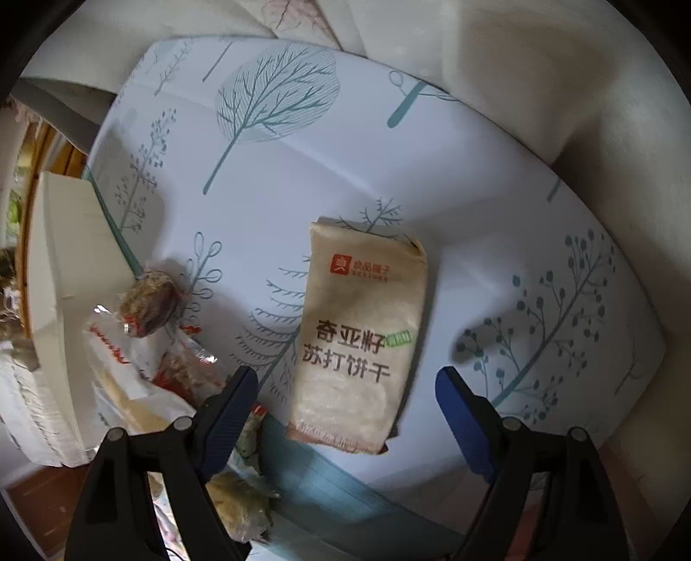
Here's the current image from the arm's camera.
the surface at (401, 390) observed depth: 0.123 meters
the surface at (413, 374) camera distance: 0.133 meters
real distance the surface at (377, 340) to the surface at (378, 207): 0.065 meters
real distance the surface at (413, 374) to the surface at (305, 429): 0.070 meters
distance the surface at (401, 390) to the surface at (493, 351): 0.052 meters
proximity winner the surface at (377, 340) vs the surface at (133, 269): the surface at (377, 340)
